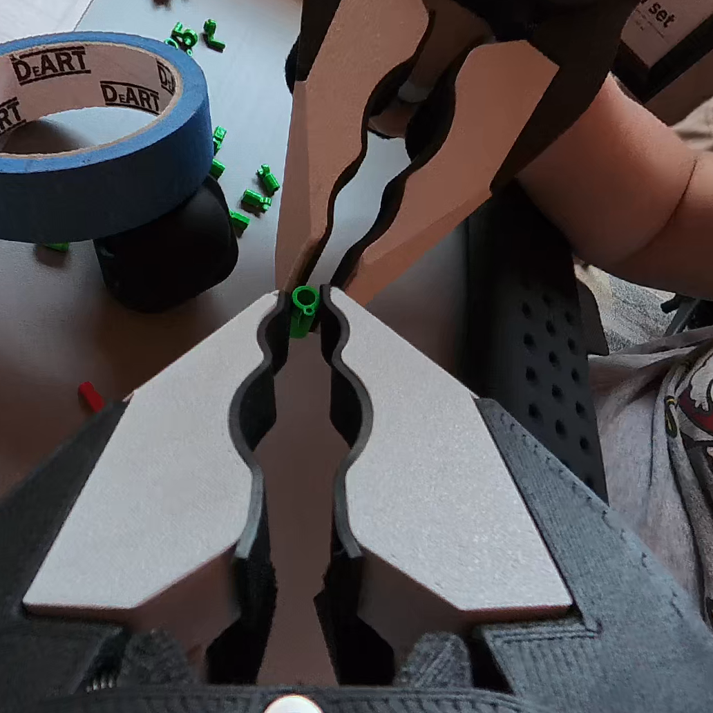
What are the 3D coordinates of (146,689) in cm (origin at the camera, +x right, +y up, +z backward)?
(-2.0, -3.2, -5.2)

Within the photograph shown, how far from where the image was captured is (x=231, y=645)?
7.33 inches

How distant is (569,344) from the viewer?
13.77 inches

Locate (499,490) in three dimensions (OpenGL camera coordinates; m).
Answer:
(0.020, -0.019, -0.081)

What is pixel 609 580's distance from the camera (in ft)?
0.23

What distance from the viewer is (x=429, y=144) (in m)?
0.16

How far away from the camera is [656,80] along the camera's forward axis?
590 millimetres

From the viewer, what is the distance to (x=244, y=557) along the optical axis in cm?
7.0

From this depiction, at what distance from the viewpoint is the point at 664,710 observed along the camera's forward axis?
0.193 ft

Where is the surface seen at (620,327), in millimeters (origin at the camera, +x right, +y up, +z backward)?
(808, 95, -1808)

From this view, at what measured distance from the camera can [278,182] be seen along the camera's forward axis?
11.25 inches

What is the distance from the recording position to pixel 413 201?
0.16 m
